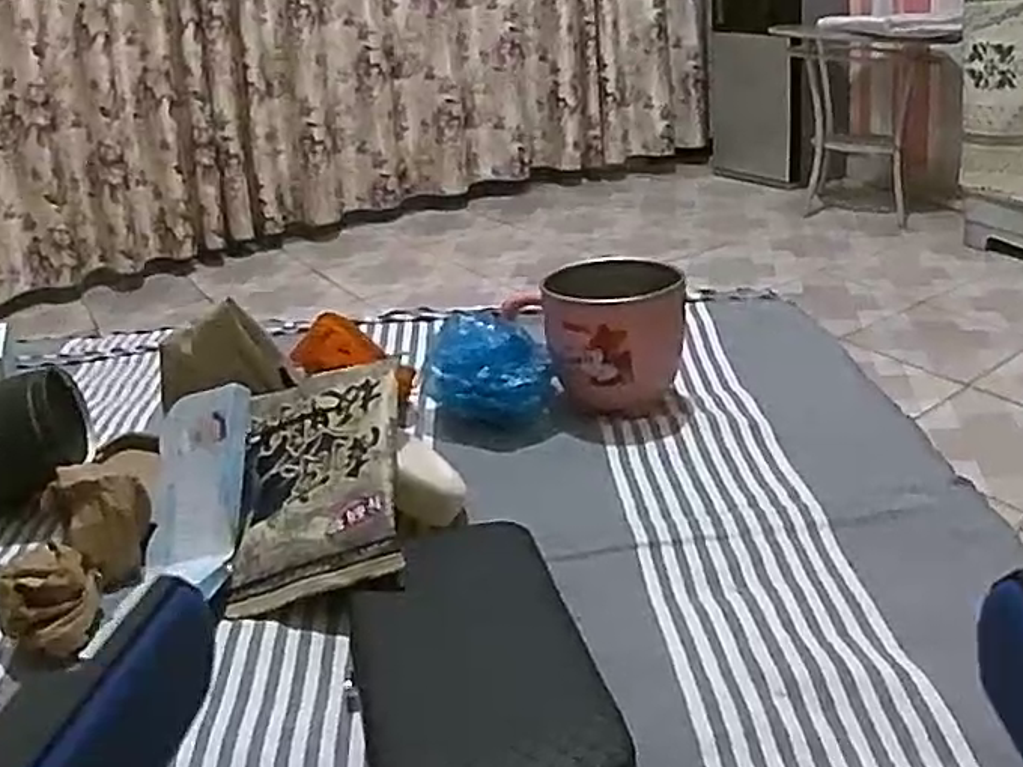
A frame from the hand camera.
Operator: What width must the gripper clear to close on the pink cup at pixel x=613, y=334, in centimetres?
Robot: Roughly 7.3 cm.
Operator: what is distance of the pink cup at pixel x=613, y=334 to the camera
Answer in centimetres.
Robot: Roughly 47.6 cm.
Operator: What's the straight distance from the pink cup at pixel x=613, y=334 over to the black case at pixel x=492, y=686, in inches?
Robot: Roughly 8.8 in.
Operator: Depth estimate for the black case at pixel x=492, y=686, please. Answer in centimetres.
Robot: Roughly 28.6 cm.
